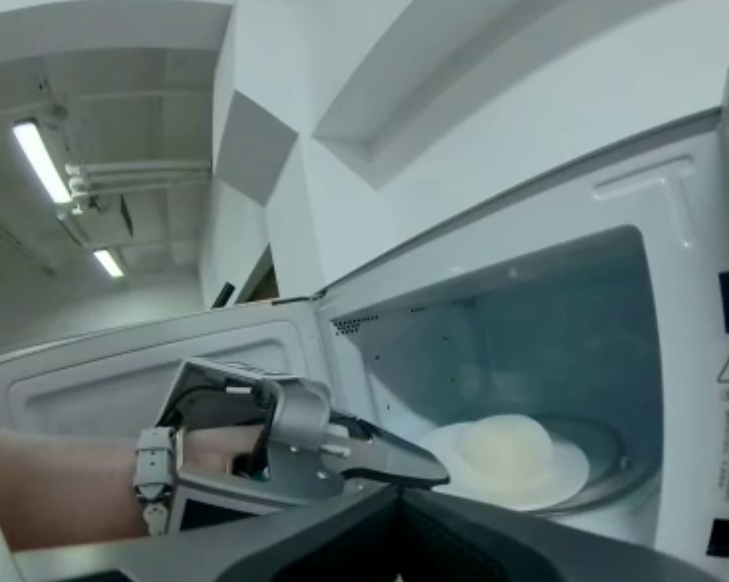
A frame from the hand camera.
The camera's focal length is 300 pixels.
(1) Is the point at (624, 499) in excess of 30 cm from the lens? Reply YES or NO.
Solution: NO.
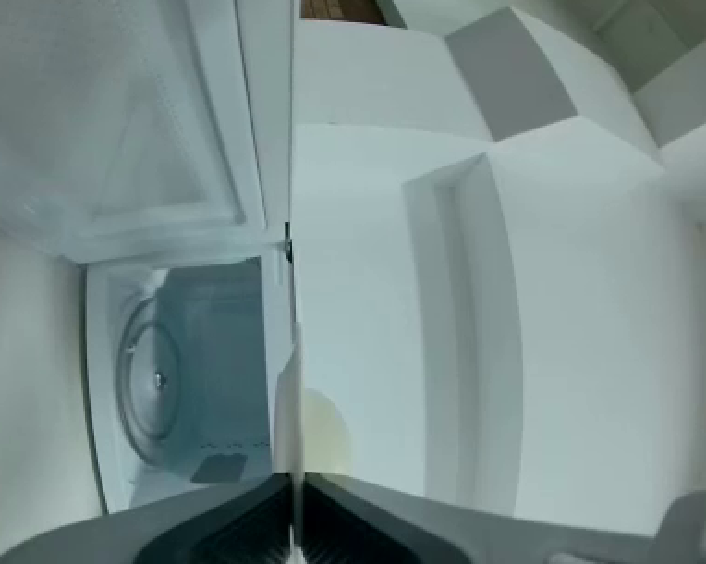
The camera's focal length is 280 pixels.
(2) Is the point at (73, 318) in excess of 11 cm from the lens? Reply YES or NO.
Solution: YES.
